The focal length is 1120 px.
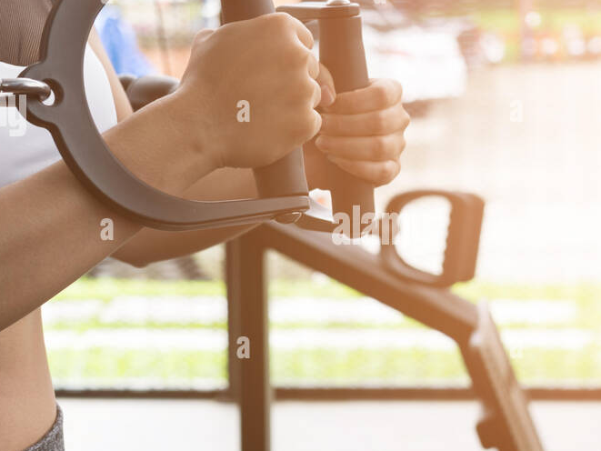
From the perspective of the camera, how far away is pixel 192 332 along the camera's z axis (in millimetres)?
4006

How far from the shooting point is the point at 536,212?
12.5 ft

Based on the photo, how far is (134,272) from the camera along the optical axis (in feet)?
13.6

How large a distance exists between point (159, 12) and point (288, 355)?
1.24m

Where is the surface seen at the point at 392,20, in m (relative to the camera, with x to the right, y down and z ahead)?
(0.30, -0.66, 3.66)

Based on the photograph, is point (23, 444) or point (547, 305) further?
point (547, 305)

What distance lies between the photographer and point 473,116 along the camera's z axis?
3.73 metres

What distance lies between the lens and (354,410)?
12.3ft

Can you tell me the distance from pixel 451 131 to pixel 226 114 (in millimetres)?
3225

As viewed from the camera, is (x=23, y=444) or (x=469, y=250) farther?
(x=469, y=250)

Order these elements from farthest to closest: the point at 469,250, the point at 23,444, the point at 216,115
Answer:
the point at 469,250, the point at 23,444, the point at 216,115

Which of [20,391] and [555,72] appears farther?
[555,72]

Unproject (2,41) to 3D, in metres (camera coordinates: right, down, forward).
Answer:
(-0.21, -0.13, 0.82)

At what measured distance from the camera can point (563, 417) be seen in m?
3.57

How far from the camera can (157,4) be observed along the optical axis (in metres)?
3.66

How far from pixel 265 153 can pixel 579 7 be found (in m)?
3.28

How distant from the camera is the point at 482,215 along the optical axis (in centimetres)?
114

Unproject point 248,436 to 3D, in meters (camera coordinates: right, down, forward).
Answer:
(-0.08, 0.31, 1.65)

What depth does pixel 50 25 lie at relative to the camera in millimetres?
516

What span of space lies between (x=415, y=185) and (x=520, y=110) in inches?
17.0

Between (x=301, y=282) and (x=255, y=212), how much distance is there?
11.6 feet

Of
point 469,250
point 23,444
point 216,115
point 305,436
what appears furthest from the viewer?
point 305,436

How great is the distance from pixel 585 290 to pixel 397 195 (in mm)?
3010
